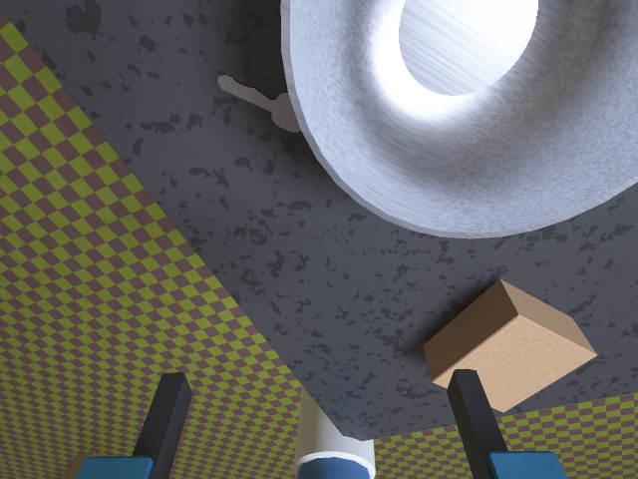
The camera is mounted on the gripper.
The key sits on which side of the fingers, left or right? left
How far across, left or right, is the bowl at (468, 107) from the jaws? 7.8cm right
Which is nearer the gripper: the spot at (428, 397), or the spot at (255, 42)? the spot at (255, 42)
